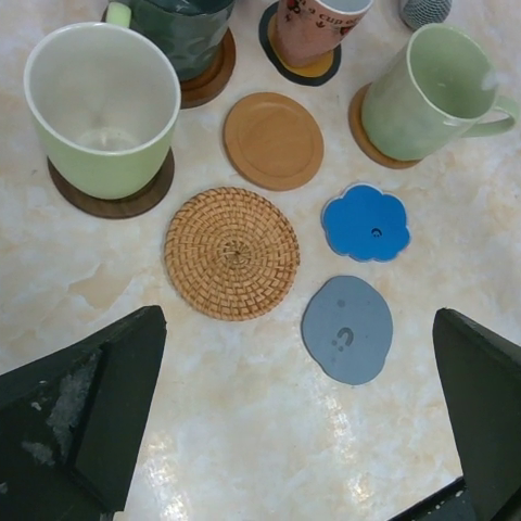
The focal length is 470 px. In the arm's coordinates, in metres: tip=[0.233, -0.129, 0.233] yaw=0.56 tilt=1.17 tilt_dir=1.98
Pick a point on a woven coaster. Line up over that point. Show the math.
Woven coaster: at (231, 255)
Where the gripper would land: (196, 362)
Offset right in the image ~ 0.022 m
Offset up in the image ~ 0.083 m
Image right, in the arm's axes = (cos(yaw), sin(yaw)) = (cos(0.56), sin(0.56)) = (0.847, 0.531)
Image up, in the arm's axes = (-sin(yaw), cos(yaw)) = (-0.531, 0.847)
Move = offset right * image right + offset up * image up = 0.022 * (0.847, 0.531) + 0.083 * (-0.531, 0.847) = (-0.025, 0.082) m
Target = tip + move = (0.233, -0.129) + (-0.025, 0.082) = (0.208, -0.047) m
Distance to move = sqrt((-0.025)**2 + 0.082**2) = 0.086 m
Lined up to begin with (within 0.02 m)? 0.086 >= 0.02, so no
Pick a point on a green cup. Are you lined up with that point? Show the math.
Green cup: at (452, 98)
Where the gripper would land: (196, 362)
Offset right in the image ~ 0.204 m
Offset up in the image ~ 0.231 m
Image right, in the arm's axes = (cos(yaw), sin(yaw)) = (cos(0.56), sin(0.56)) = (0.847, 0.531)
Image up, in the arm's axes = (-sin(yaw), cos(yaw)) = (-0.531, 0.847)
Move = offset right * image right + offset up * image up = 0.204 * (0.847, 0.531) + 0.231 * (-0.531, 0.847) = (0.050, 0.304) m
Target = tip + move = (0.233, -0.129) + (0.050, 0.304) = (0.283, 0.175) m
Distance to move = sqrt(0.050**2 + 0.304**2) = 0.308 m
Lined up (within 0.02 m)? 0.308 >= 0.02, so no
